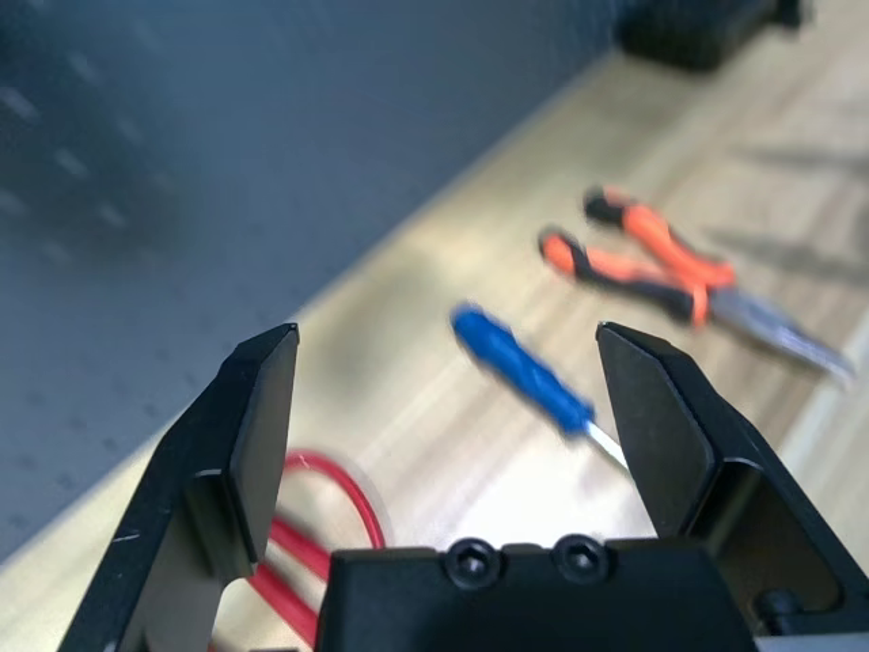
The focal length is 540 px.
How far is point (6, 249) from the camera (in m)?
0.191
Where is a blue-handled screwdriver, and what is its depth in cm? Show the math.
Position in the image: (486, 338)
Endpoints: (529, 400), (553, 374)
Span in the image = √((553 − 529)² + (400 − 374)²) = 35 px
Real span ≈ 1.8 cm
Distance = focal length × real span / span in the image = 540 × 1.8 / 35 = 27.8 cm
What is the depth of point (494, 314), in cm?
31.1
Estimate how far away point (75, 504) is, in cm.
25.9
